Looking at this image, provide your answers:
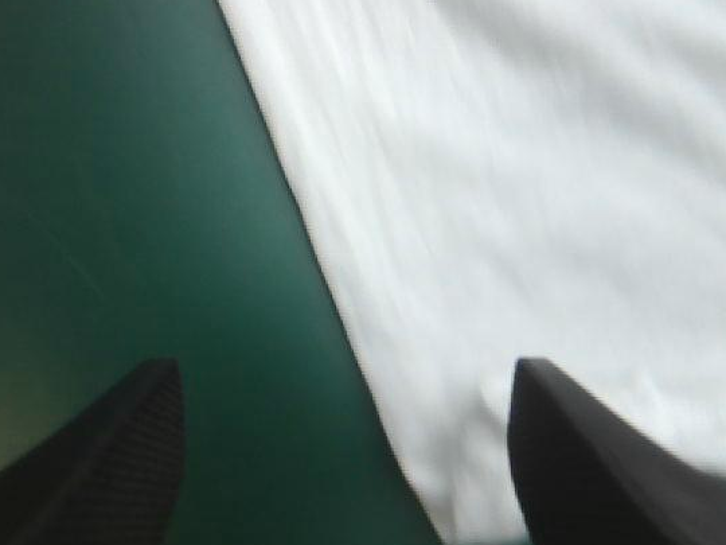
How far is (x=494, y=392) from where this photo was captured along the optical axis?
18.9 cm

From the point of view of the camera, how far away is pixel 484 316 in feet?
0.626

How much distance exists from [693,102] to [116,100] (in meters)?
0.168

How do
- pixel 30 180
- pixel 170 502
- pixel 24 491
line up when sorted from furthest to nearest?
pixel 30 180 → pixel 170 502 → pixel 24 491

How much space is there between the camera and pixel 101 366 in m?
0.177

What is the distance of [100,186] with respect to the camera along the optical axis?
0.578 ft

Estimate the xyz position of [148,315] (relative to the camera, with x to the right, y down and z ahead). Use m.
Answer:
(-0.058, 0.012, 0.179)

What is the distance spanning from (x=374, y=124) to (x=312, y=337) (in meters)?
0.062

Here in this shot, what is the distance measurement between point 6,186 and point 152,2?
64 millimetres

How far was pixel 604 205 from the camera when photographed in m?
0.196

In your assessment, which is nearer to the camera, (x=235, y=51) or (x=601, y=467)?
(x=601, y=467)

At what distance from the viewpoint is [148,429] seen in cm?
10.1

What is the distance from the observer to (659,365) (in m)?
0.197

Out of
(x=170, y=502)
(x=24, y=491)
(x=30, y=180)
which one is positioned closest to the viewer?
(x=24, y=491)

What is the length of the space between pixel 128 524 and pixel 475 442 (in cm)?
11.2

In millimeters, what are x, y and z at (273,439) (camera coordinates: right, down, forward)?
(-24, 45, 182)

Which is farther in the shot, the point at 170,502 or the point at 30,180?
the point at 30,180

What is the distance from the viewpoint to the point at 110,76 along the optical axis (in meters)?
0.180

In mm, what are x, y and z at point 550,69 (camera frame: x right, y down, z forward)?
(55, -60, 194)

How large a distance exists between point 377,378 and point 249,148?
0.073 meters

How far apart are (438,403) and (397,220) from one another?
0.052 metres

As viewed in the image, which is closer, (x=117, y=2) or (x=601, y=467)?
(x=601, y=467)

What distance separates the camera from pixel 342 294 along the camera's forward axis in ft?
0.605
